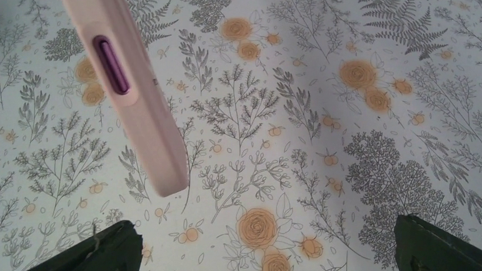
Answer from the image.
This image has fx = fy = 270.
Query: Please tell me if, in the camera image, the end effector must shift up or down to be aimed at the pale pink phone case at (95, 4).
Result: up
Query: Where does the pale pink phone case at (95, 4) sit laterally compared with the fingertips?
Result: 5 cm left
Query: Give me the depth of the pale pink phone case at (95, 4).
Result: 8 cm
